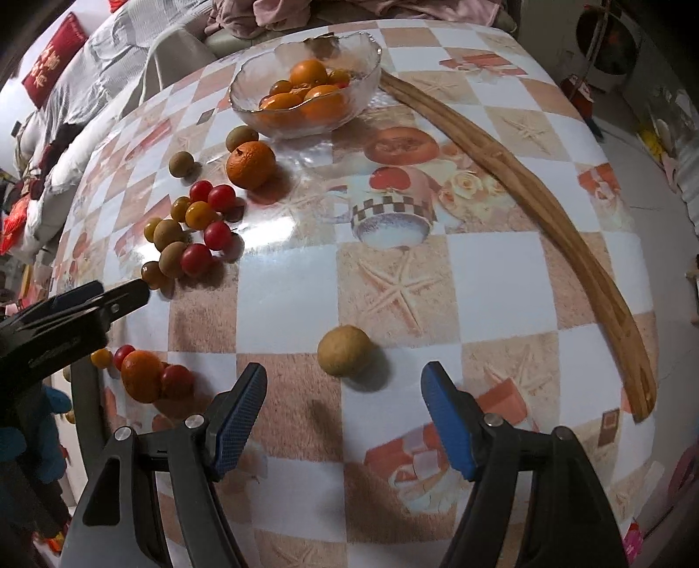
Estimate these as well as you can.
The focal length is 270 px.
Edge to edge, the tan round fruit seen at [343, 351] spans 2.7 cm.
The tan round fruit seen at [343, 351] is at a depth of 12.0 cm.
